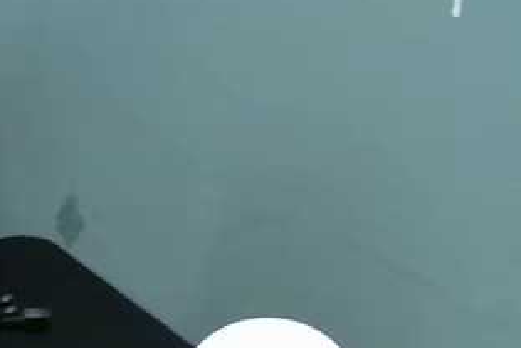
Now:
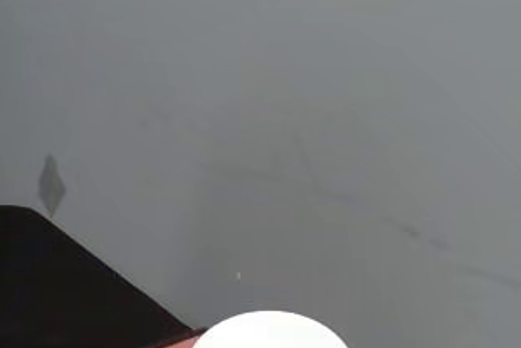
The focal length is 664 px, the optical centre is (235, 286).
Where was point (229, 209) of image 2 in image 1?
[244, 248]
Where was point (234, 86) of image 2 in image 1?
[252, 143]
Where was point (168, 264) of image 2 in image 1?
[184, 295]
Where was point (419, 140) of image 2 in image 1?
[415, 199]
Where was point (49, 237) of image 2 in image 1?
[68, 267]
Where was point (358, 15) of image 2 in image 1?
[365, 93]
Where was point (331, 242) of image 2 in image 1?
[337, 281]
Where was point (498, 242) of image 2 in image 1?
[481, 286]
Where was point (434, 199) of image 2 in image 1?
[428, 248]
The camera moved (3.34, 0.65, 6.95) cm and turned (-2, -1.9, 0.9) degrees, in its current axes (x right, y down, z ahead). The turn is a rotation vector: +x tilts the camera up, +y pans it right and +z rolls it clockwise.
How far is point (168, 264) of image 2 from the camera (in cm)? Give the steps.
In image 1: (184, 295)
Lens distortion: small
With the camera's turn undone = (184, 295) rotated by (2, 1.9, -0.9) degrees = (206, 272)
Parallax in x = 206 − 168 = 38 px
Pixels from centre = 206 − 235 = -29 px
Depth = (focal length × move right − pixels from centre × move ahead) / parallax = (664 × 3.34 − (-29) × 6.95) / 38 = (2217.76 − (-201.55)) / 38 = 2419.31 / 38 = 63.7 cm
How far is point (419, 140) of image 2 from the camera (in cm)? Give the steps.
In image 1: (415, 199)
Lens distortion: small
With the camera's turn undone = (415, 199) rotated by (2, 1.9, -0.9) degrees = (438, 171)
Parallax in y = 171 − 140 = 31 px
Pixels from centre = 171 − 286 = -115 px
Depth = (focal length × move down − pixels from centre × move ahead) / parallax = (664 × 0.65 − (-115) × 6.95) / 31 = (431.6 − (-799.25)) / 31 = 1230.85 / 31 = 39.7 cm
